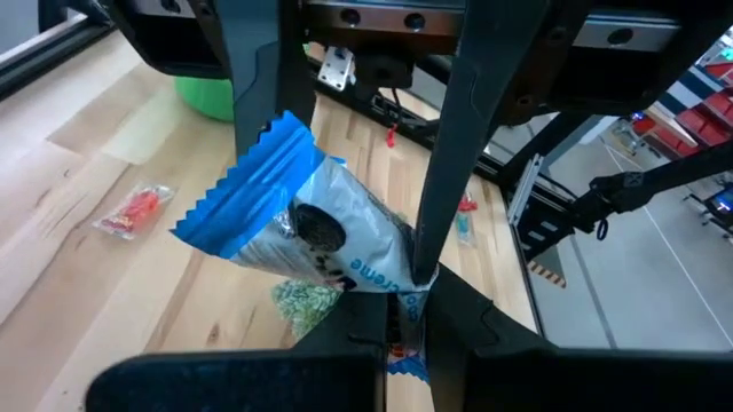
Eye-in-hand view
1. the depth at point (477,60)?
88 mm.
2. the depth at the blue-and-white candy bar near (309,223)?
79 mm.
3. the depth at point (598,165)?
4136 mm.
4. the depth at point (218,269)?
374 mm.
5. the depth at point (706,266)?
4033 mm.
